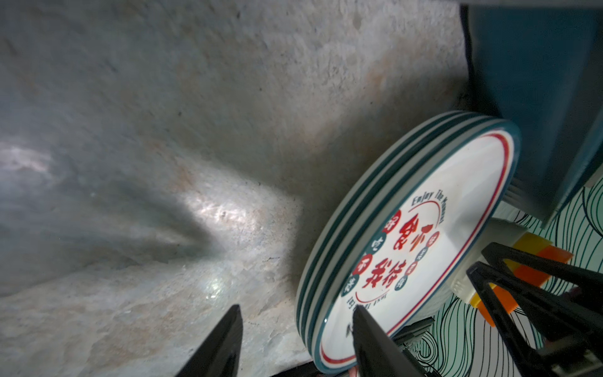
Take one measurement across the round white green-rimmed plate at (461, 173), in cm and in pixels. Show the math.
Real size ≈ 15.9 cm
Opposite edges: (313, 357), (503, 120)
Size in the image = √((503 − 313)² + (357 − 120)²) = 304 px
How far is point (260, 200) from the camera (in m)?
0.105
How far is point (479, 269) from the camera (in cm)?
17.7
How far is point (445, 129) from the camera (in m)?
0.103
